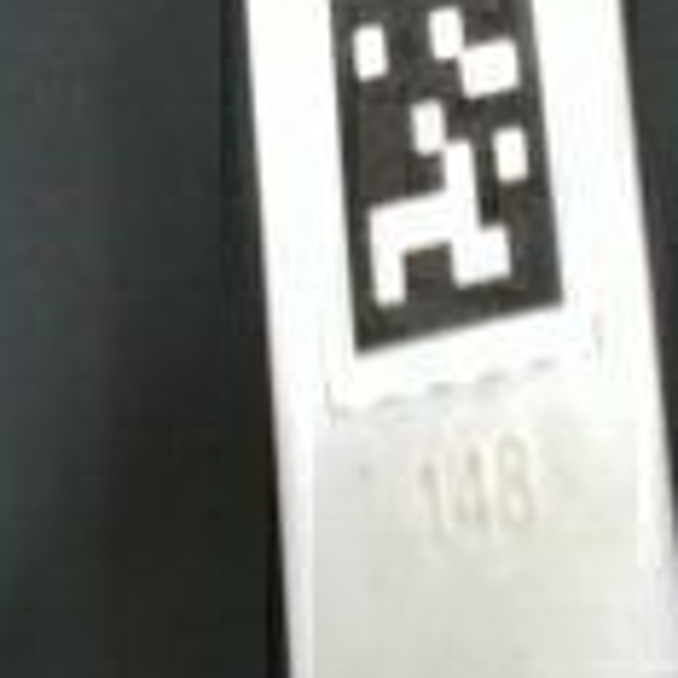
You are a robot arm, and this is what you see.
Q1. What distance is the point at x=304, y=483 from the camera at?
A1. ~7.7 centimeters

Q2. Does the point at x=147, y=350 sit beyond the 30 centimeters mark from the camera? Answer yes or no.
A2. no

Q3. Tell me if the point at x=130, y=565 is farther away than the point at x=449, y=159. Answer yes or no.
A3. yes

Q4. I want to know how far the point at x=379, y=437 is from the camera.
A4. ~7.7 centimeters

Q5. Let me check the distance from the point at x=449, y=159 to the point at x=483, y=60.
A5. ~0.6 centimeters

Q6. Is the point at x=483, y=60 nearer than 3 centimeters to the camera or not? Answer yes or no.
A6. no

Q7. The point at x=553, y=379 is less than 10 centimeters from camera, true? Answer yes or no.
A7. yes

